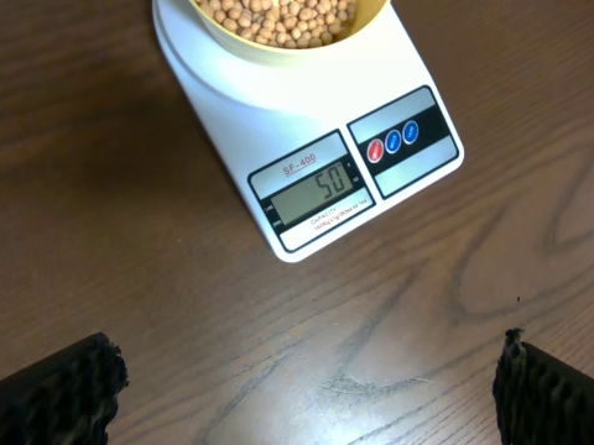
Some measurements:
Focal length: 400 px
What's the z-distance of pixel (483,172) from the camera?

0.294 meters

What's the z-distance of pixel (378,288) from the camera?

0.273 meters

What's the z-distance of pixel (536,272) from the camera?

0.294 meters

